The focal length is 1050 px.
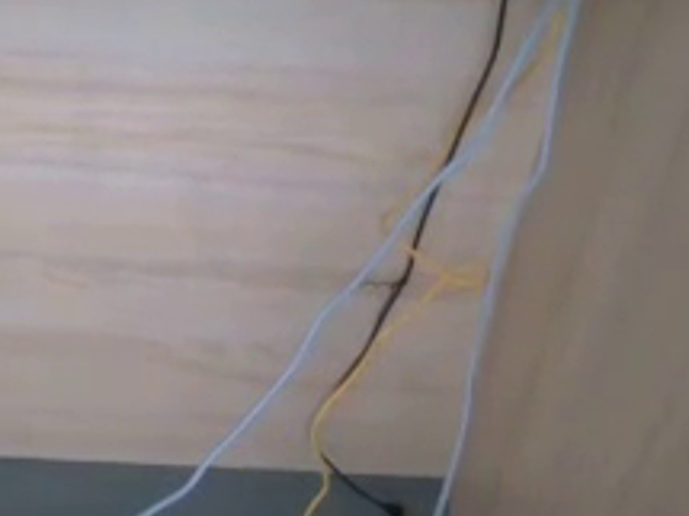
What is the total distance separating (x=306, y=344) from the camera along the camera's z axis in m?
1.054

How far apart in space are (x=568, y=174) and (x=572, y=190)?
17 millimetres

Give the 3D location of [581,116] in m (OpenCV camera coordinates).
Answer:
(0.172, -0.100, 0.815)

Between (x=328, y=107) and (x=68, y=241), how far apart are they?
0.893 feet

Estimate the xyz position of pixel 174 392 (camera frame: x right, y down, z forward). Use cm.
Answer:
(-17.7, 14.2, 109.7)

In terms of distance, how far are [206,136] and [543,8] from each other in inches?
11.18

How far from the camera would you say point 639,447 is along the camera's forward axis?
0.661 meters

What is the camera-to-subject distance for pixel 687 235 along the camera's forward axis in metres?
0.622

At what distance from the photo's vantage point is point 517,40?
0.854m

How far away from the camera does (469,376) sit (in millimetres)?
1080

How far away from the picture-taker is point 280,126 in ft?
2.957

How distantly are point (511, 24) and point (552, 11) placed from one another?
0.035 meters

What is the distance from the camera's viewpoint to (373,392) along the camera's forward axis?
1.096 meters

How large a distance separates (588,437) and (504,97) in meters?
0.286

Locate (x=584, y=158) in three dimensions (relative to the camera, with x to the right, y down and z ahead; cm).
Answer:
(17.2, -6.8, 79.9)

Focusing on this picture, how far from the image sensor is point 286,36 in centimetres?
85.2

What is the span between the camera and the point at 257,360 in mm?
1070

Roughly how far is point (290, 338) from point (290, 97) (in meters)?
0.266
